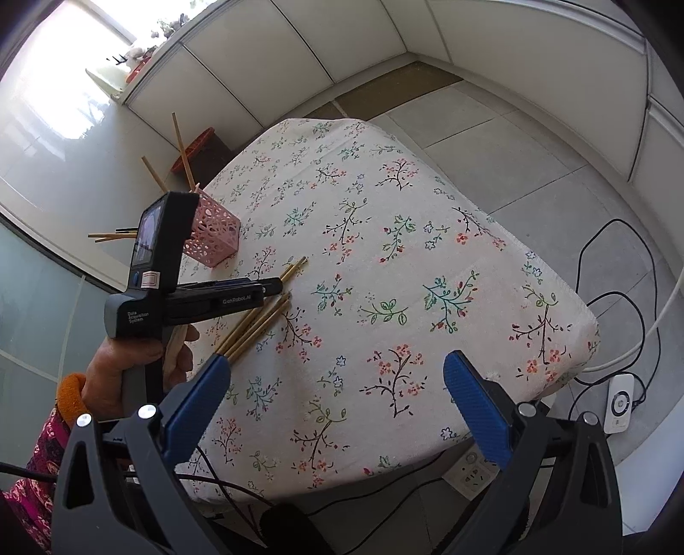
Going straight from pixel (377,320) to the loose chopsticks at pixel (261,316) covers 137 mm.
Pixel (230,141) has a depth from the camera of 1095 mm.
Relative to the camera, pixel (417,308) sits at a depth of 206 mm.
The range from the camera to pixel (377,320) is 220 mm.
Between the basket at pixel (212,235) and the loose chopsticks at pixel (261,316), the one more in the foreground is the loose chopsticks.
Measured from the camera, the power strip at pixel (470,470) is 281 mm away.
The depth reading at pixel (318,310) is 254 mm.
